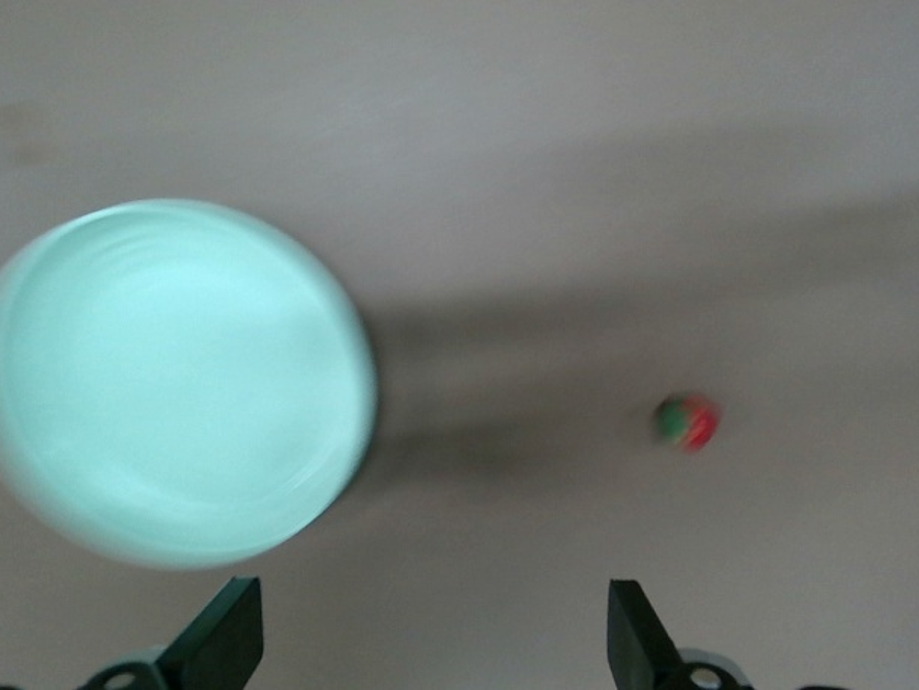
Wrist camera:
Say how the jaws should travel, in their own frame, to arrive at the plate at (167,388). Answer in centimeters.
left 16.5 centimeters, then up 3.7 centimeters, then forward 17.2 centimeters
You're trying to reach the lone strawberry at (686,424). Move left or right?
right
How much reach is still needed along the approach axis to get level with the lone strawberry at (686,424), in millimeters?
194 millimeters
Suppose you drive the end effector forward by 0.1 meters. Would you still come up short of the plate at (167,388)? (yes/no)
yes
